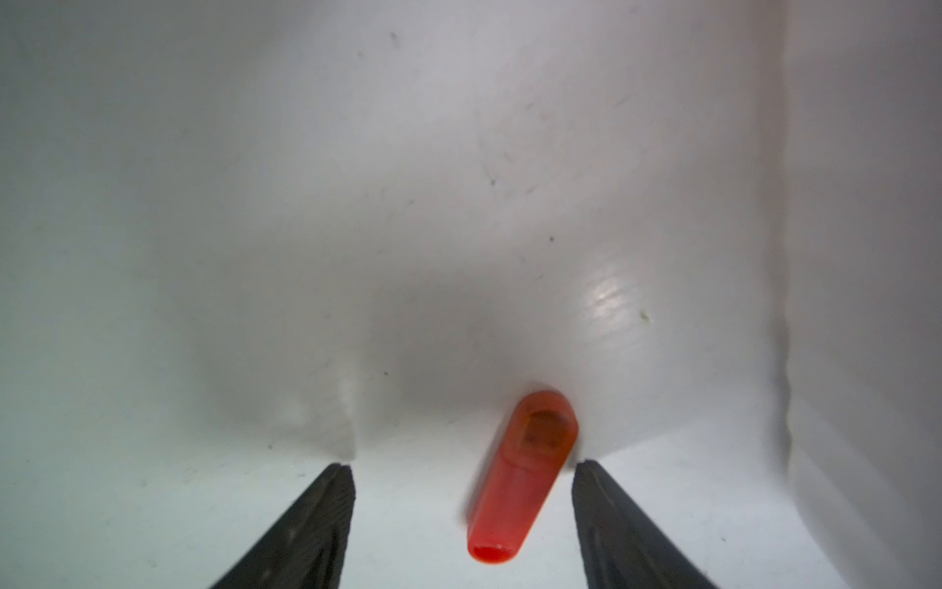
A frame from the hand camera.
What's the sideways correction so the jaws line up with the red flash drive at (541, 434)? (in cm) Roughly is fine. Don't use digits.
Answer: Right by two centimetres.
